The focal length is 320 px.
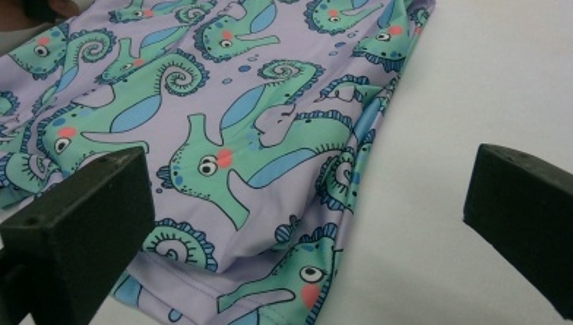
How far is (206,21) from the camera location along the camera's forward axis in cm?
25.3

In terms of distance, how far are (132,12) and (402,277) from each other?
1.006ft

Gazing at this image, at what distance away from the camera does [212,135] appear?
0.185m

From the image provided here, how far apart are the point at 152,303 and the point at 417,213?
11.6 centimetres

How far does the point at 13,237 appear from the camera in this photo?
5.5cm

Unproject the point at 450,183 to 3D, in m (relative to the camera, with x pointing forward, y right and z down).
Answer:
(0.145, 0.076, 0.010)

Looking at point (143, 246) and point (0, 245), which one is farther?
point (0, 245)

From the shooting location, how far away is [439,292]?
11.6 centimetres

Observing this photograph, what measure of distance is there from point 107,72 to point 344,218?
21.0cm

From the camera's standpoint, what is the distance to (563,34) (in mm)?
204

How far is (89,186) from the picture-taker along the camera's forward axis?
2.70 inches

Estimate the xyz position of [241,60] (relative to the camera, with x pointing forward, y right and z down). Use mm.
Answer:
(222, -31, -71)

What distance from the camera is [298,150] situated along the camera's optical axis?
16.0 centimetres

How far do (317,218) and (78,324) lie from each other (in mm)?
99

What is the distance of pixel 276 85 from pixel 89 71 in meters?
0.156

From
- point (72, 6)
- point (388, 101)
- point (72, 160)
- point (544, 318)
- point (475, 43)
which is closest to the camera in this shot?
point (544, 318)

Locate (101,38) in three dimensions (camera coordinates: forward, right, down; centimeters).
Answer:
(26.3, -15.4, -10.3)

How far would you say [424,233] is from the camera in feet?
0.433

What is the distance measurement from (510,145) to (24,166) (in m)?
0.250

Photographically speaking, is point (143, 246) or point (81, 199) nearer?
point (81, 199)

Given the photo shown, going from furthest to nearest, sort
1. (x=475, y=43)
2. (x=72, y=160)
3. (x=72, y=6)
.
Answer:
1. (x=72, y=6)
2. (x=475, y=43)
3. (x=72, y=160)

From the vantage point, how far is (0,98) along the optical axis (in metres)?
0.241

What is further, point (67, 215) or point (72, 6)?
point (72, 6)
